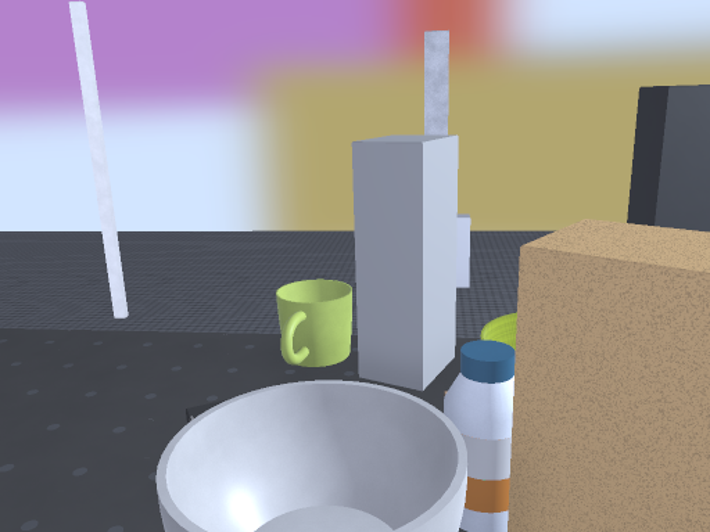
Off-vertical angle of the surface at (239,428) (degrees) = 5
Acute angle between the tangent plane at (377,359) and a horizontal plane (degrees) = 90
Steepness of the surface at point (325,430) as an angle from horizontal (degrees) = 76
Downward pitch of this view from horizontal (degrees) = 16
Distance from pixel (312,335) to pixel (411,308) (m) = 0.106
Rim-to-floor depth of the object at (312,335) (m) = 0.062
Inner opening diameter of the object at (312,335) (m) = 0.070
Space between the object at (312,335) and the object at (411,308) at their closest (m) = 0.027
